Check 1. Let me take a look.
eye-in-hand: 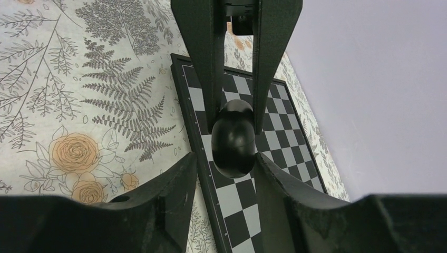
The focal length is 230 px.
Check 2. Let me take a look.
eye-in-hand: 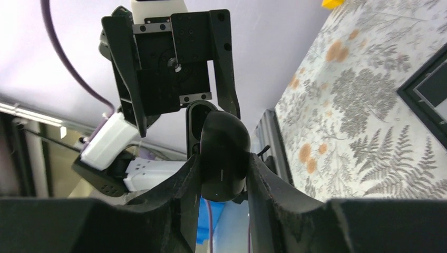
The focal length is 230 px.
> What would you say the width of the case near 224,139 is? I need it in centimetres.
2.8 centimeters
